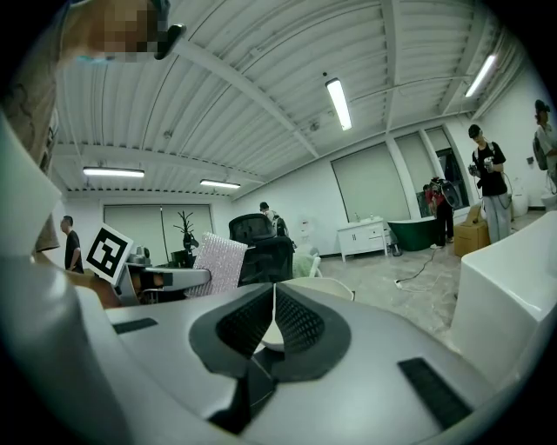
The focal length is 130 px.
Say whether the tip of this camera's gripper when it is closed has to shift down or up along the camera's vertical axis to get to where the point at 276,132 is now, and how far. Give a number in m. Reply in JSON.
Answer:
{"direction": "up", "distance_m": 1.767}

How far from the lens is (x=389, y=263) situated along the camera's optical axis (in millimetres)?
1874

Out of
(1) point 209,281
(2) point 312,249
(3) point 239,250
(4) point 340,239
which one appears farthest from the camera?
(2) point 312,249

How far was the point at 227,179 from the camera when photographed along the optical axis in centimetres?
378.5

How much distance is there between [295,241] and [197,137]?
3.519m

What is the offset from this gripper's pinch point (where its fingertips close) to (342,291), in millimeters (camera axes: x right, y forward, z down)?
(193, 218, 153)

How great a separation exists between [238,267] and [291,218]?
3762 millimetres

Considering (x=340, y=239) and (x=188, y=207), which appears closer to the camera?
(x=340, y=239)

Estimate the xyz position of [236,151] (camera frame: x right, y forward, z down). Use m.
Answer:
(-0.899, 2.611, -1.497)

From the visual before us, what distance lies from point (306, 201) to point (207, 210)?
11.747 feet

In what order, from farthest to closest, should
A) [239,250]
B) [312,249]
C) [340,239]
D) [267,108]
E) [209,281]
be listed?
[312,249] > [340,239] > [267,108] > [239,250] > [209,281]

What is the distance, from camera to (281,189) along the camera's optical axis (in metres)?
4.132

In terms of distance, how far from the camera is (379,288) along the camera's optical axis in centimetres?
135.8

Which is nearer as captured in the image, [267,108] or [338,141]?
[267,108]

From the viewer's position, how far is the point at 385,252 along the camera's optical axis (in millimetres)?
2243

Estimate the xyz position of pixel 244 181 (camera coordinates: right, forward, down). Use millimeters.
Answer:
(-1084, 4220, -1298)

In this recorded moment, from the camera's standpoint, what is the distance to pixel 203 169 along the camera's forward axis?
257.6 centimetres

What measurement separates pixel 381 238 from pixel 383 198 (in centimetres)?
106.1

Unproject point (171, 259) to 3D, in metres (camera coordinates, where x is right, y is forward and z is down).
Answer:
(-3.142, 3.198, 1.183)

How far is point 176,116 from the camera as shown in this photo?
51.02 inches

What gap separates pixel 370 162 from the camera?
275.3cm

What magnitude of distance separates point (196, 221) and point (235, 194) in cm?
177.7

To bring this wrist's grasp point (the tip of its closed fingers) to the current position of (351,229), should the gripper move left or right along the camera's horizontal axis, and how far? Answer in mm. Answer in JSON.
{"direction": "right", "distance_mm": 1617}

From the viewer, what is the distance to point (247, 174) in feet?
12.037

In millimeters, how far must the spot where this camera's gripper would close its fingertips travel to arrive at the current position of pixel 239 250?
154

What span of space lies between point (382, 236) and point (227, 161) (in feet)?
12.596

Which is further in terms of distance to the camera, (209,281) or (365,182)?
(365,182)
